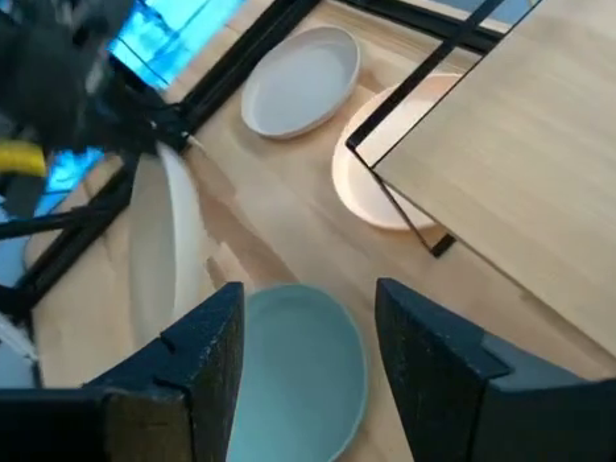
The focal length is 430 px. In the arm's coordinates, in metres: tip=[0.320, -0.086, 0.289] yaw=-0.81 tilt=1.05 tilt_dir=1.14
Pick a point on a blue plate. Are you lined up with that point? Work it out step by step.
Blue plate: at (305, 374)
Going straight down, the gripper lands at: (502, 431)
Error right in the image ≈ -0.161 m
Error up in the image ≈ 0.063 m
Image right, in the arm's axes = (cos(yaw), sin(yaw)) = (cos(-0.81), sin(-0.81)) = (0.689, -0.724)
Image up, in the arm's axes = (-sin(yaw), cos(yaw)) = (0.724, 0.689)
Move = error right × image right + error up × image up = -0.161 × (0.689, -0.724) + 0.063 × (0.724, 0.689) = (-0.065, 0.160) m
Target = tip + move = (0.320, -0.086) + (-0.065, 0.160) = (0.255, 0.074) m
Length of the move = √((-0.065)² + 0.160²) = 0.173 m
Lined up (within 0.02 m)? 0.173 ≥ 0.02, so no
